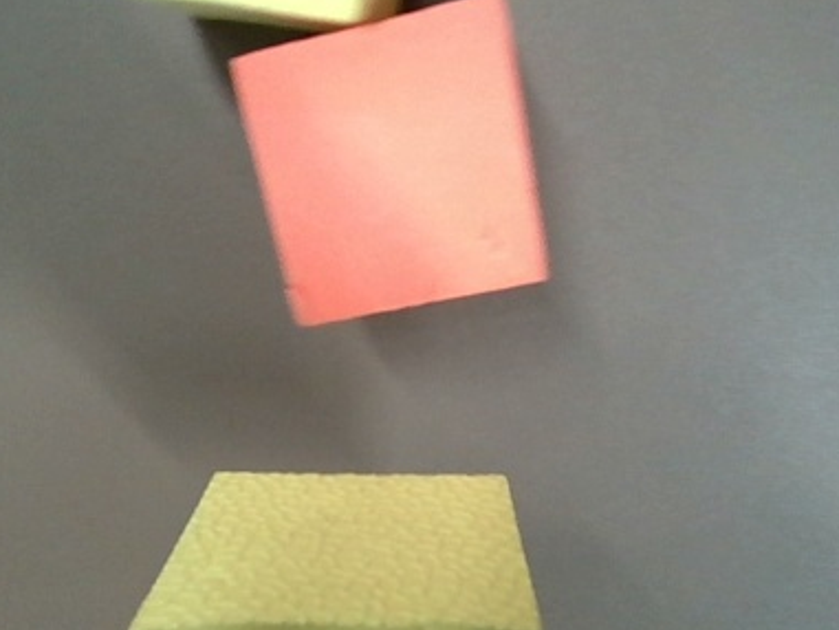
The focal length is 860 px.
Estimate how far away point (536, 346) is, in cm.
25.7
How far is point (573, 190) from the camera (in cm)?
24.1
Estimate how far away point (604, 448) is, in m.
0.265
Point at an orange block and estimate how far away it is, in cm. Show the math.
Position in the image: (384, 126)
Opposite edges: (367, 24), (422, 303)
Size in pixels = sqrt((422 - 367)^2 + (303 - 24)^2) = 284 px
True size ≈ 6.1 cm
Distance = focal length * true size / size in pixels = 860 * 6.1 / 284 = 18.5 cm
